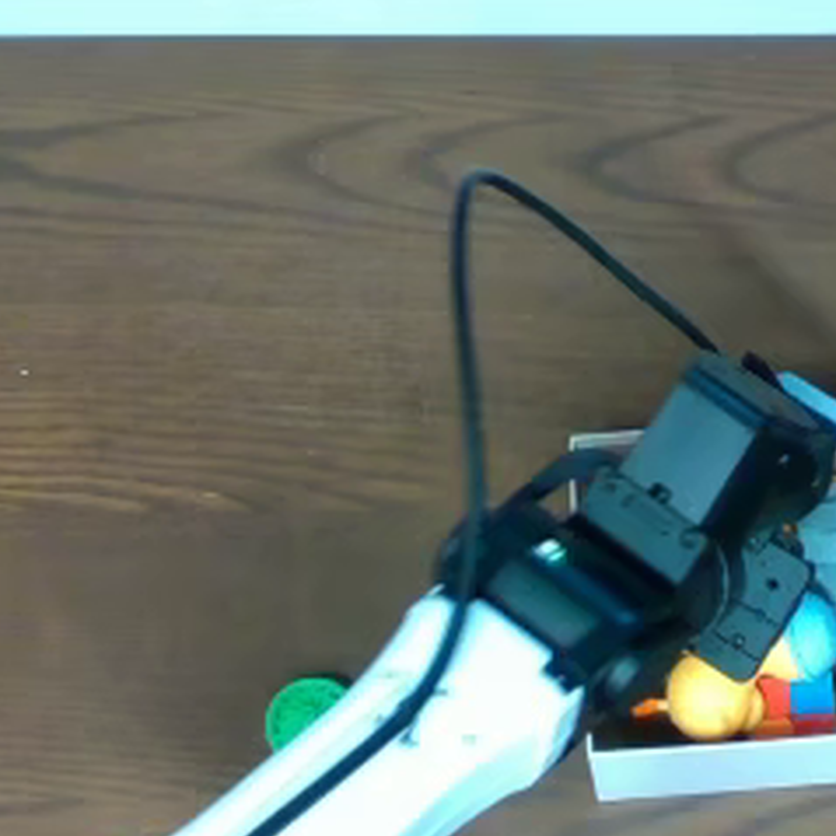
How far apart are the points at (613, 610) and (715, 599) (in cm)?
12.1
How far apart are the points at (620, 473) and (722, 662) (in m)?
0.154
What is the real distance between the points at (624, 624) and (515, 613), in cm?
3.7
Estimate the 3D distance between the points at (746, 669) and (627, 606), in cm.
18.0
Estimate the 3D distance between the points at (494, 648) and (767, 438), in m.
0.140
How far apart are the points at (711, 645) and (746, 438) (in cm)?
16.6
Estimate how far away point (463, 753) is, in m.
0.494
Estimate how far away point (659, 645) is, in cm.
54.9
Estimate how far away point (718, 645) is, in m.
0.716
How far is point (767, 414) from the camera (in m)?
0.572
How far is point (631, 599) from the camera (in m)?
0.546
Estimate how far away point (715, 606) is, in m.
0.659
